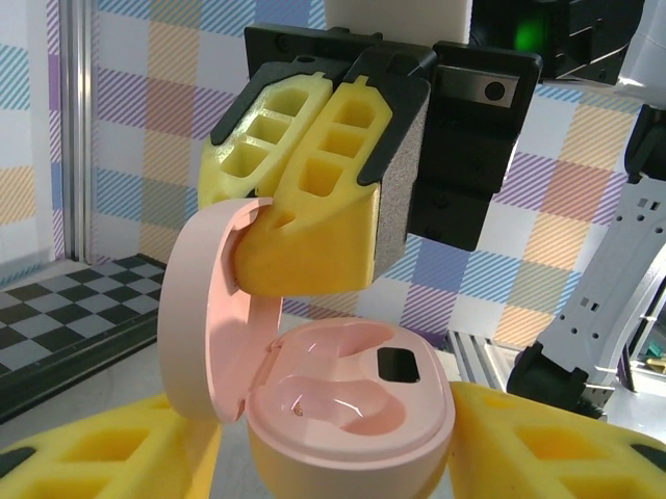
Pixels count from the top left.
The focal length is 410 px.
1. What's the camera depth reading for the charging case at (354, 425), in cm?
6.9 cm
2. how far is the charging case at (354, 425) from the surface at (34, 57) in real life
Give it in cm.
79.8 cm
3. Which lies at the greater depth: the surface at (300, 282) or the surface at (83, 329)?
The surface at (83, 329)
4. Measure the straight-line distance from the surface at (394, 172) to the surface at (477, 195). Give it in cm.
5.4 cm
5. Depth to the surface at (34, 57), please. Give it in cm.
63.1 cm
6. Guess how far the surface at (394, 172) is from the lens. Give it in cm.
10.3 cm
